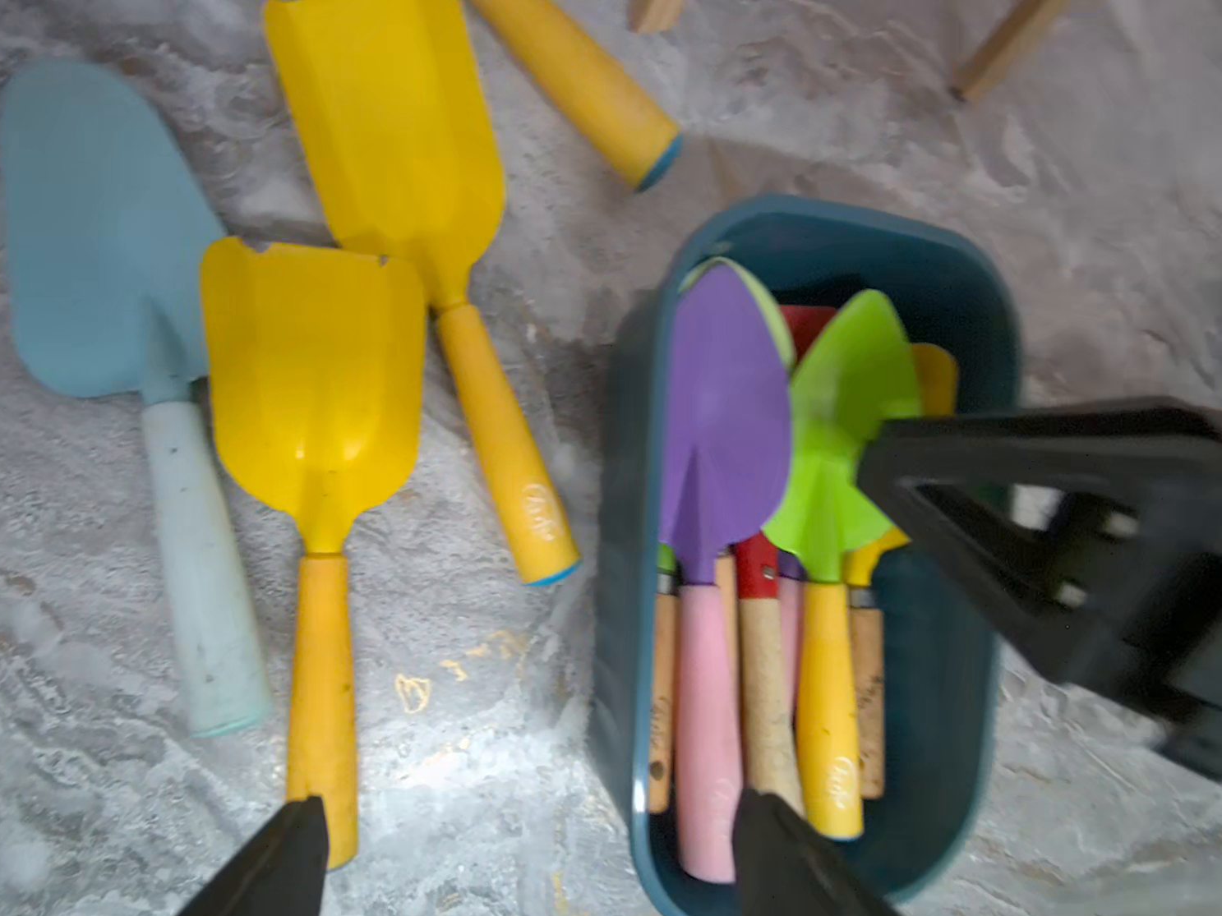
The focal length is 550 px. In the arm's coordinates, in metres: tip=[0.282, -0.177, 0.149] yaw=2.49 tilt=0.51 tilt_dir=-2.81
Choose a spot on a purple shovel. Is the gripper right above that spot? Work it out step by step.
Purple shovel: at (728, 405)
Where the gripper would land: (431, 620)
Gap right in the image ≈ 0.110 m
Gap up in the image ≈ 0.080 m
Image right, in the arm's axes = (cos(yaw), sin(yaw)) = (cos(2.49), sin(2.49)) = (-0.795, 0.606)
Image up, in the arm's axes = (-sin(yaw), cos(yaw)) = (-0.606, -0.795)
Move = gap right × image right + gap up × image up = 0.110 × (-0.795, 0.606) + 0.080 × (-0.606, -0.795) = (-0.136, 0.003) m
Goal = tip + move = (0.282, -0.177) + (-0.136, 0.003) = (0.146, -0.174) m
Length of the move = √((-0.136)² + 0.003²) = 0.136 m
Lined up (within 0.02 m)? 0.136 ≥ 0.02, so no
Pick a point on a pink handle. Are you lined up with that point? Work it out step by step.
Pink handle: at (706, 686)
Where the gripper would land: (431, 620)
Gap right in the image ≈ 0.097 m
Gap up in the image ≈ -0.020 m
Image right, in the arm's axes = (cos(yaw), sin(yaw)) = (cos(2.49), sin(2.49)) = (-0.795, 0.606)
Image up, in the arm's axes = (-sin(yaw), cos(yaw)) = (-0.606, -0.795)
Move = gap right × image right + gap up × image up = 0.097 × (-0.795, 0.606) + (-0.020) × (-0.606, -0.795) = (-0.065, 0.075) m
Goal = tip + move = (0.282, -0.177) + (-0.065, 0.075) = (0.217, -0.102) m
Length of the move = √((-0.065)² + 0.075²) = 0.099 m
Lined up (within 0.02 m)? 0.099 ≥ 0.02, so no
